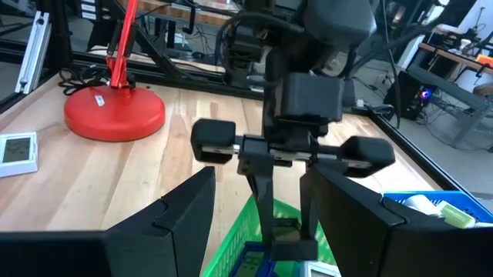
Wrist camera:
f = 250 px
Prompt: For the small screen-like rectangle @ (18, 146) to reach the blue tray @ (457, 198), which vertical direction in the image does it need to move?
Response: down

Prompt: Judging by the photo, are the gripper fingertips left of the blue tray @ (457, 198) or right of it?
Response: left

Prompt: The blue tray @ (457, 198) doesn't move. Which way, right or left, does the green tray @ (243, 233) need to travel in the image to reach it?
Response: right

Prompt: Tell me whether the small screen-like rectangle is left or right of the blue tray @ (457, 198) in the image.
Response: left

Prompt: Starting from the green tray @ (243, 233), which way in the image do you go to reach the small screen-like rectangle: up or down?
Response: up

